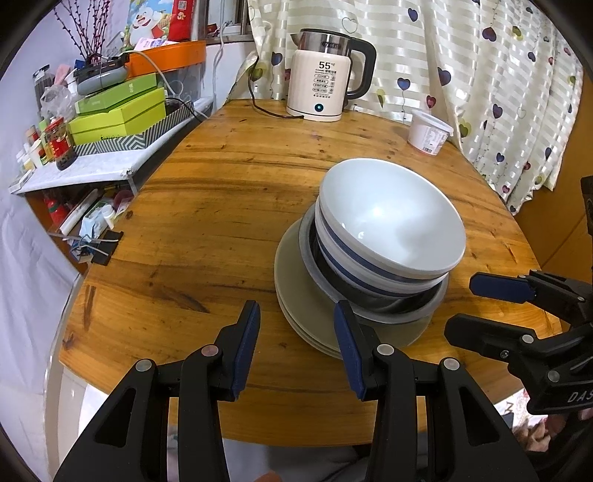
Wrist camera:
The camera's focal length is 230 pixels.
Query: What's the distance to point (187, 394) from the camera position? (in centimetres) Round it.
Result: 5 centimetres
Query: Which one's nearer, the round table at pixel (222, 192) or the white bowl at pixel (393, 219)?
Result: the white bowl
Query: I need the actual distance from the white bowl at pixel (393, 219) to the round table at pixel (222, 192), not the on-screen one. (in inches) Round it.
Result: 8 inches
